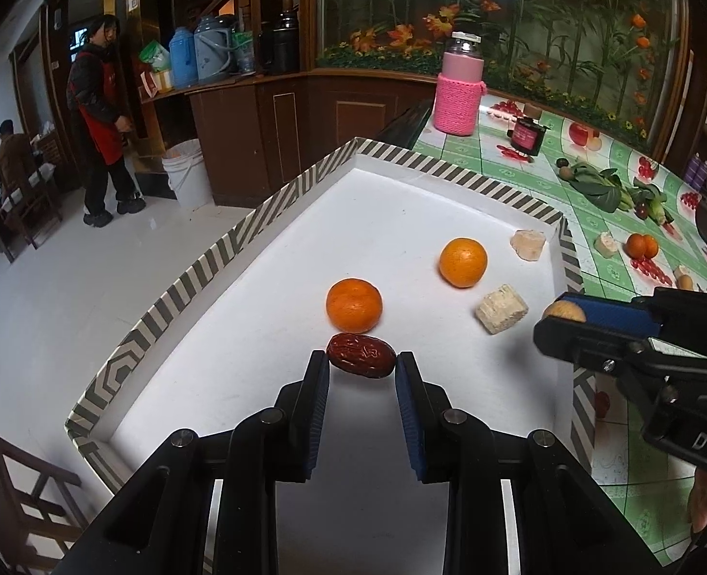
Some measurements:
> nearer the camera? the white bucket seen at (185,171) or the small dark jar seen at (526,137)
It's the small dark jar.
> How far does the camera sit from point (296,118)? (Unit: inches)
Maybe 49.3in.
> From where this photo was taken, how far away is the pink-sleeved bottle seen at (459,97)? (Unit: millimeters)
387mm.
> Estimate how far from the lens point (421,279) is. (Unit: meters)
0.201m.
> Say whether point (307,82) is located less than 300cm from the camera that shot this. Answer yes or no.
yes
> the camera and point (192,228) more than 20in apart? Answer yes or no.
yes
